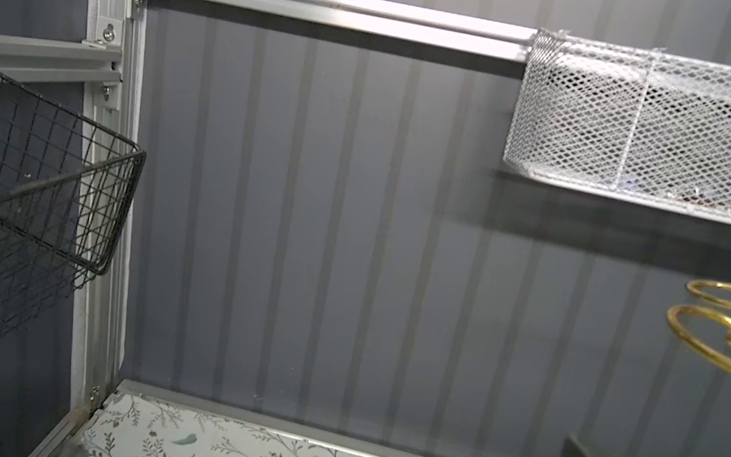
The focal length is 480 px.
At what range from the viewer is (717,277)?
21.42 inches

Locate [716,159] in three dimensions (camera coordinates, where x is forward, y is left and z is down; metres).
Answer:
(0.402, -0.277, -0.053)

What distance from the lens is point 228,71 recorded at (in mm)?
509

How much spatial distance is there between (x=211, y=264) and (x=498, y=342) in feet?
1.162

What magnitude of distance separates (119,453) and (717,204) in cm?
60.0

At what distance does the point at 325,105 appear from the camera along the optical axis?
20.27 inches

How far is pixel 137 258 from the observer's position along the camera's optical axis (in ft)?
1.904

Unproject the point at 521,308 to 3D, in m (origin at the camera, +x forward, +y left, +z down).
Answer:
(0.568, -0.175, 0.083)

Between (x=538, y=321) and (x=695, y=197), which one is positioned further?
(x=538, y=321)

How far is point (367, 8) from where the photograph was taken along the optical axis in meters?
0.467

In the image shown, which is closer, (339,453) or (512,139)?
(512,139)

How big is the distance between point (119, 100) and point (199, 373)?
0.338 meters

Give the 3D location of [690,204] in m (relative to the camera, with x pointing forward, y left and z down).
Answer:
(0.396, -0.252, -0.019)

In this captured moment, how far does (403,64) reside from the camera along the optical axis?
498 millimetres

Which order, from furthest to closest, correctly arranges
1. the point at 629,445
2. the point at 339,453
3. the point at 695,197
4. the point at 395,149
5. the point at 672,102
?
the point at 629,445 > the point at 339,453 > the point at 395,149 > the point at 695,197 > the point at 672,102

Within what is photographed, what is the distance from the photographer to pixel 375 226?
1.807 ft

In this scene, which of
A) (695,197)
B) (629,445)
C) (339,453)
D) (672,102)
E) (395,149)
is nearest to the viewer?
(672,102)

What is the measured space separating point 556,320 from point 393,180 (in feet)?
0.784

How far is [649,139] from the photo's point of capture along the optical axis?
38.5 centimetres

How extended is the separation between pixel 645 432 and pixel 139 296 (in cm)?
63.2

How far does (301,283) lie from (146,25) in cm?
32.8

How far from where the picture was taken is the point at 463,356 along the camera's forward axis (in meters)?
0.591
